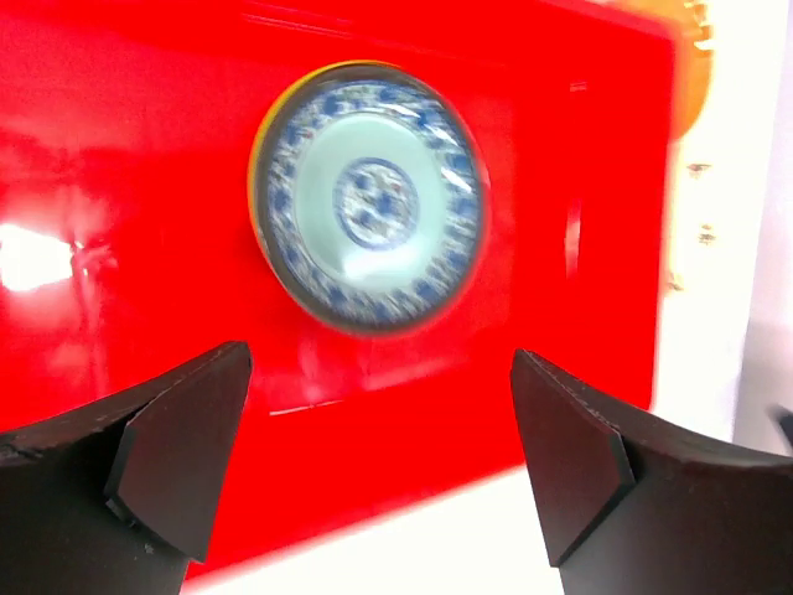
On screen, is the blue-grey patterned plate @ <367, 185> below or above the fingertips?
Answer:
Above
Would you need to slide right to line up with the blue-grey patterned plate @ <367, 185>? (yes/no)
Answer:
No
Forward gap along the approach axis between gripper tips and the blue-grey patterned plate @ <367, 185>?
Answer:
About 6.0 in
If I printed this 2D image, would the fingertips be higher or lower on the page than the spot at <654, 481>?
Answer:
Higher
